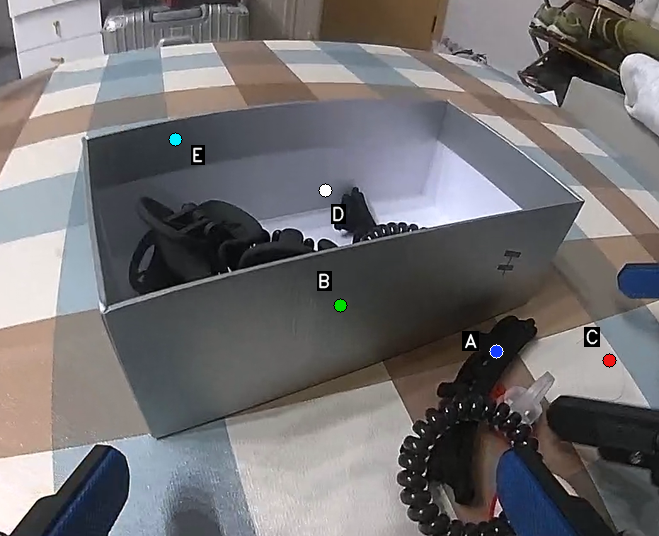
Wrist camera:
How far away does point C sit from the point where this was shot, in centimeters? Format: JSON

{"estimate_cm": 18.6}

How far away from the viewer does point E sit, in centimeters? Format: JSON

{"estimate_cm": 16.6}

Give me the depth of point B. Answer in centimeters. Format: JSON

{"estimate_cm": 12.8}

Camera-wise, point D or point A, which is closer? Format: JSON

{"estimate": "point A"}

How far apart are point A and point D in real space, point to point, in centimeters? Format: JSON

{"estimate_cm": 11.6}

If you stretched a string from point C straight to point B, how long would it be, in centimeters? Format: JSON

{"estimate_cm": 15.5}

